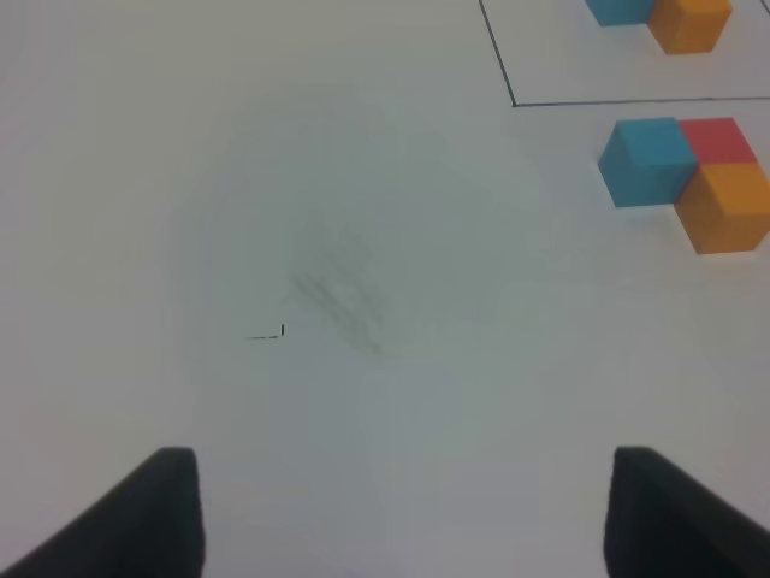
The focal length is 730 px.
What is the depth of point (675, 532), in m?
0.10
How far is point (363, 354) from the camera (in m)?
0.39
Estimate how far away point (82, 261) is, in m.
0.41
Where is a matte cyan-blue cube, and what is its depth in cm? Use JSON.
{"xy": [647, 163], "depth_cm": 43.5}
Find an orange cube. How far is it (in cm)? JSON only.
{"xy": [686, 27], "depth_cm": 53.4}
